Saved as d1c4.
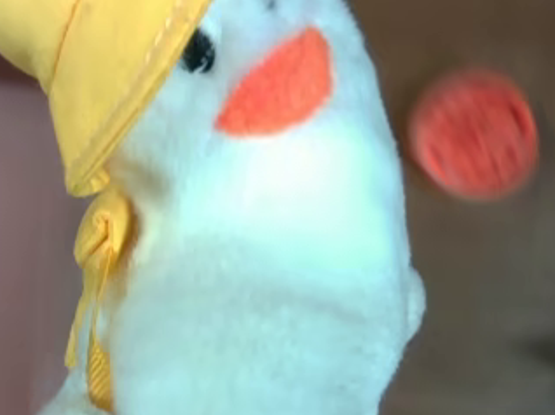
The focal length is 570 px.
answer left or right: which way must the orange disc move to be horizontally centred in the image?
left
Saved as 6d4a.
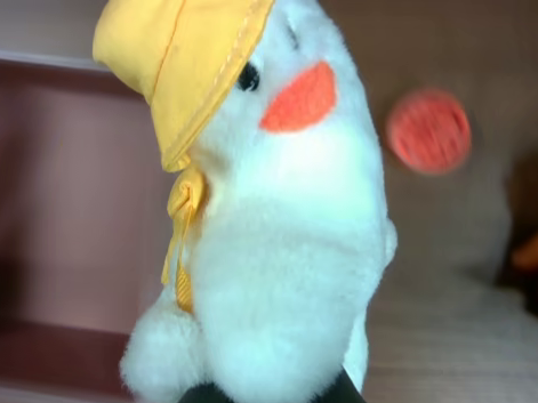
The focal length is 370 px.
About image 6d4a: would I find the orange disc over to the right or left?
right
